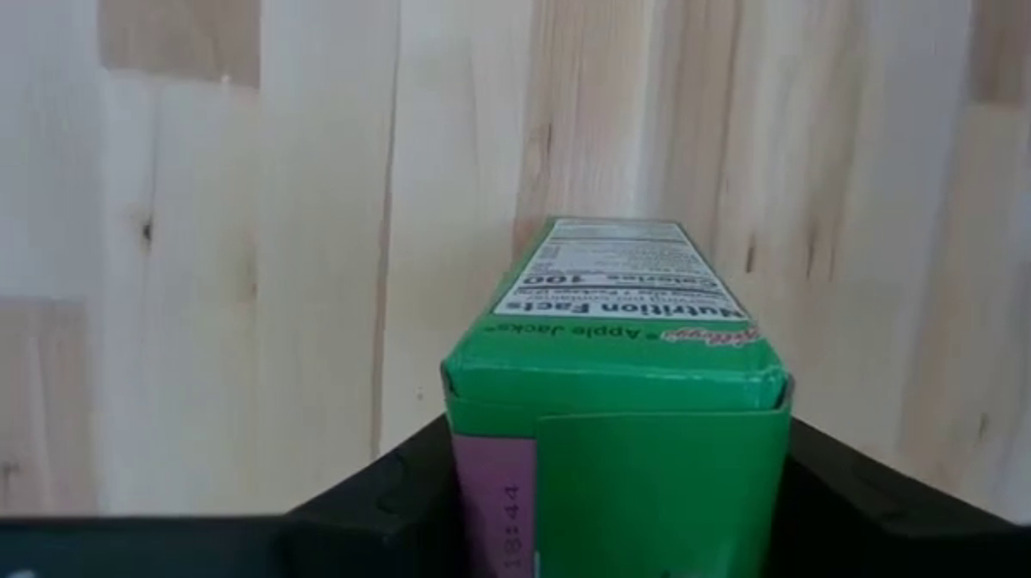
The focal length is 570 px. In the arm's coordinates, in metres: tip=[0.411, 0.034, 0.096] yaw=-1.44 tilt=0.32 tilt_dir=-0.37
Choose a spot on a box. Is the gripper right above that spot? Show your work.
Box: pixel (617, 386)
Spot straight below the gripper: (608, 409)
Offset right in the image ≈ -0.011 m
Offset up in the image ≈ 0.015 m
Image right, in the arm's axes = (cos(yaw), sin(yaw)) = (cos(-1.44), sin(-1.44)) = (0.130, -0.991)
Image up, in the arm's axes = (-sin(yaw), cos(yaw)) = (0.991, 0.130)
Move = offset right * image right + offset up * image up = -0.011 * (0.130, -0.991) + 0.015 * (0.991, 0.130) = (0.013, 0.013) m
Goal = tip + move = (0.411, 0.034) + (0.013, 0.013) = (0.424, 0.047) m
Length of the move = sqrt(0.013^2 + 0.013^2) = 0.018 m
Lined up (within 0.02 m)? 0.018 < 0.02, so yes
